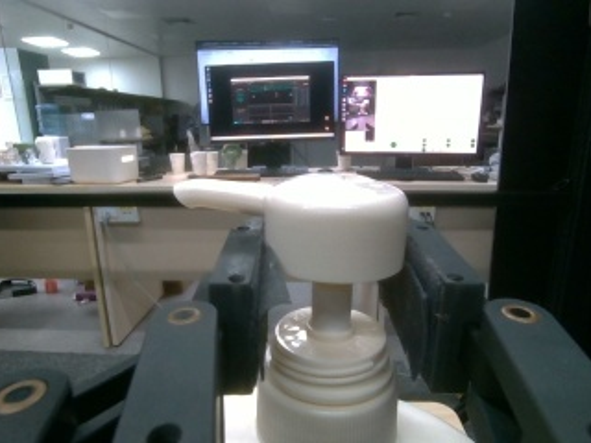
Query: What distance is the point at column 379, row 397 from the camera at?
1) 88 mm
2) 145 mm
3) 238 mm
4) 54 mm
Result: 1
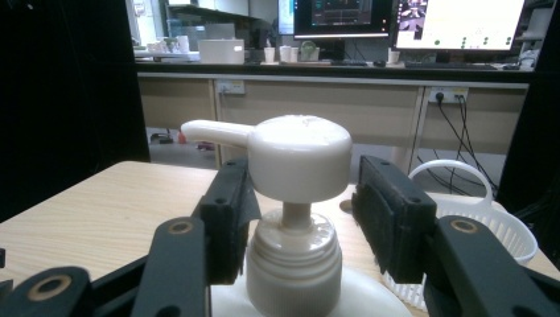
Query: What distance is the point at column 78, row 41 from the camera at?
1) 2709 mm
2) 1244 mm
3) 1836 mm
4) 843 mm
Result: 2
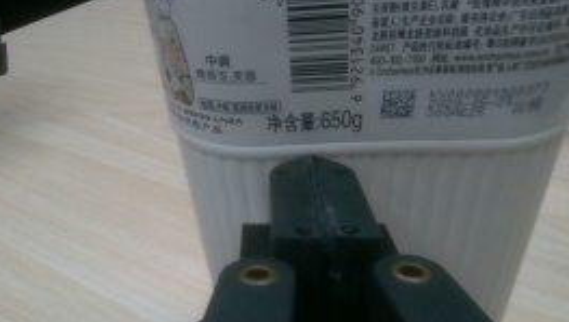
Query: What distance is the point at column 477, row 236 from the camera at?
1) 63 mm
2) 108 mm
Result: 2
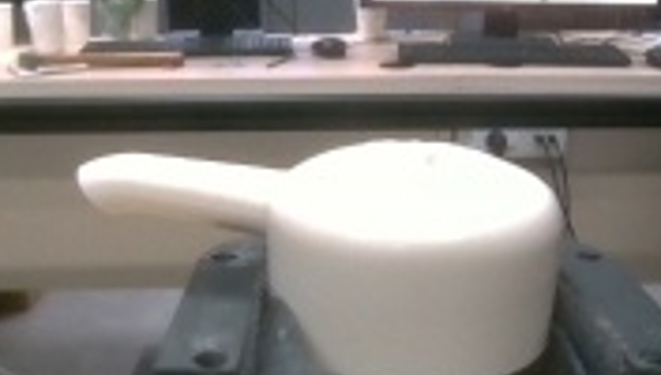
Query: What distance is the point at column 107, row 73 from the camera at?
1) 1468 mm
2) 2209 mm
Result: 1
